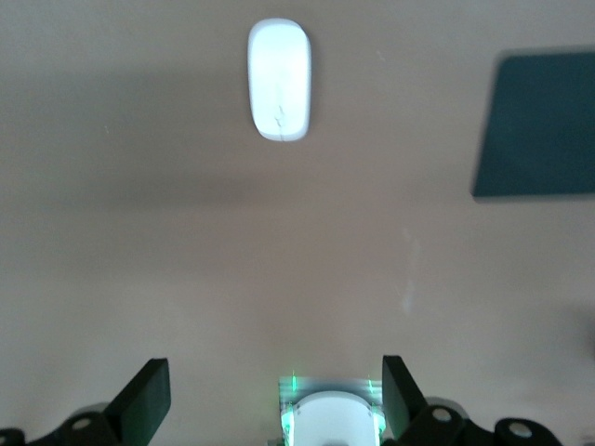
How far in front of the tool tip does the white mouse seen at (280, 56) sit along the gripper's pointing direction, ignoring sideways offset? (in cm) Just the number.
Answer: 20.6
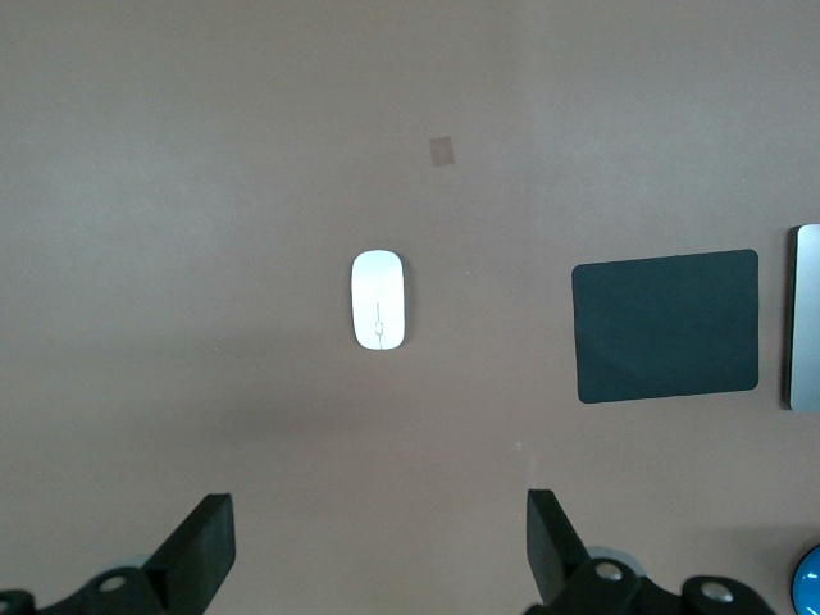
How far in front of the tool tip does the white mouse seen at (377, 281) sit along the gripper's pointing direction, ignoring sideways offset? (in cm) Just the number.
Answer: 39.9
